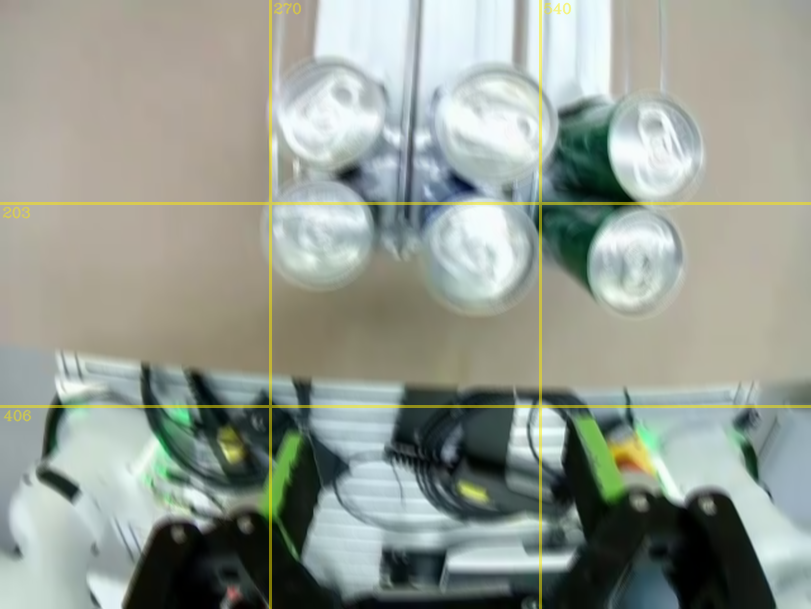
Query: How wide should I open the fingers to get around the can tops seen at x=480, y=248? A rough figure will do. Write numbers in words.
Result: fifty-one millimetres
